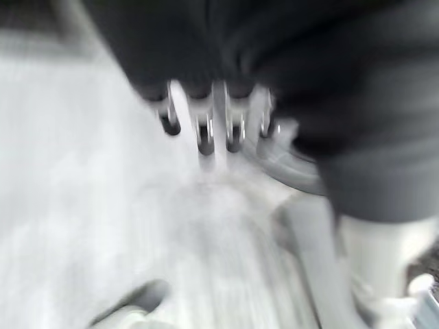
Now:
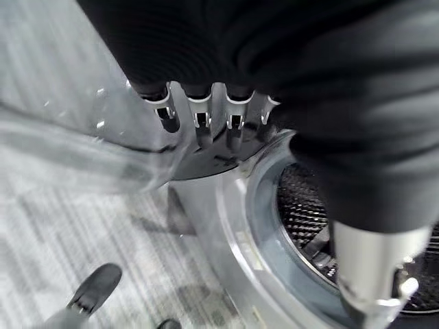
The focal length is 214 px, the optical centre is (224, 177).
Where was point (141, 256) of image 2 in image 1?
[235, 273]
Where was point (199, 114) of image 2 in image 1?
on the gripper
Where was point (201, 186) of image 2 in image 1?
[313, 217]
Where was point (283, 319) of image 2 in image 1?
out of view
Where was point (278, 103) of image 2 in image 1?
on the gripper
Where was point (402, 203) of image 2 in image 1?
on the gripper
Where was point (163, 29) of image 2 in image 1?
on the gripper
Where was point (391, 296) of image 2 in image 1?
on the gripper
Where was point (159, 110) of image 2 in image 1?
on the gripper
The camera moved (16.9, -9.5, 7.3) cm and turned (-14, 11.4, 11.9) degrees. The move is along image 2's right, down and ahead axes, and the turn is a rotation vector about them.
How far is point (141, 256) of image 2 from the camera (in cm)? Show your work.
In image 1: (235, 273)
Lens distortion: small
Without the rotation = (235, 273) rotated by (14, -11.4, -11.9) degrees = (206, 216)
Disparity in x = 206 − 141 = 65 px
Pixels from centre = 206 − 224 = -18 px
Depth = (focal length × move right − pixels from centre × move ahead) ÷ disparity = (214 × 16.9 − (-18) × 7.3) ÷ 65 = (3616.6 − (-131.4)) ÷ 65 = 3748 ÷ 65 = 57.7 cm
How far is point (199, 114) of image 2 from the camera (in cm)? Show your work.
In image 1: it moves with the camera, so can't triangulate
Depth ≈ 15.0 cm
